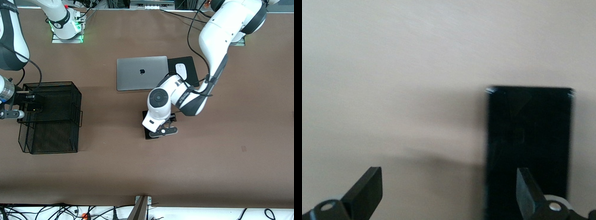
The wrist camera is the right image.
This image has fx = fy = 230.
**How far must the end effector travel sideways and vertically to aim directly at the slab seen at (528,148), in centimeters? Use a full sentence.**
In the wrist camera view, aligning the jaws with the slab seen at (528,148) takes a move of 6.0 cm right and 1.3 cm up.

